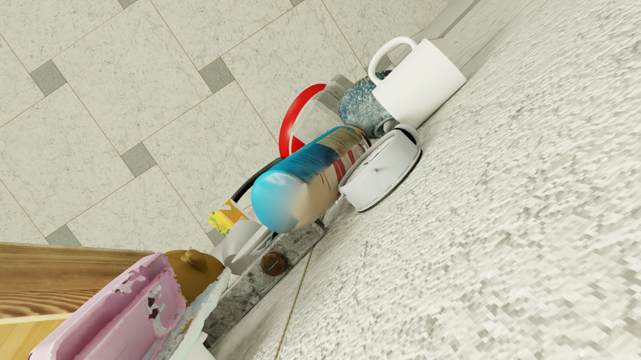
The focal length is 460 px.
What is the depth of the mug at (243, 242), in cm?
80.0
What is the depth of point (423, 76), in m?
0.543
